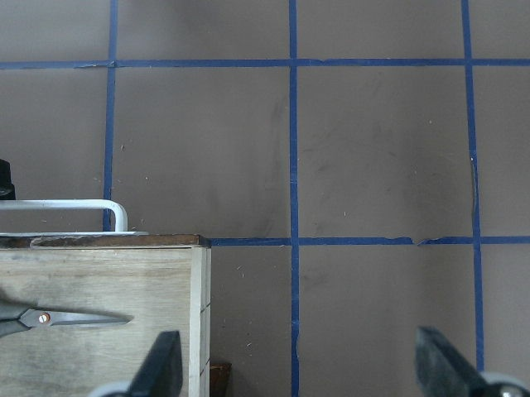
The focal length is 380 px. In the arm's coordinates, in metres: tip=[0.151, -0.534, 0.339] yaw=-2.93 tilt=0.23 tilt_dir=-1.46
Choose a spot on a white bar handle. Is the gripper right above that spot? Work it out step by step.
White bar handle: pixel (8, 204)
Spot straight below the gripper: (273, 278)
Offset right in the picture ~ -0.247 m
Offset up in the picture ~ 0.082 m
Picture right, in the arm's axes = (cos(yaw), sin(yaw)) = (cos(-2.93), sin(-2.93)) = (-0.978, -0.210)
Picture up, in the arm's axes = (-sin(yaw), cos(yaw)) = (0.210, -0.978)
Move = offset right * picture right + offset up * picture up = -0.247 * (-0.978, -0.210) + 0.082 * (0.210, -0.978) = (0.259, -0.028) m
Target = tip + move = (0.151, -0.534) + (0.259, -0.028) = (0.410, -0.562) m
Distance to move = sqrt(0.259**2 + (-0.028)**2) = 0.261 m
Lined up (within 0.02 m)? 0.261 >= 0.02, so no
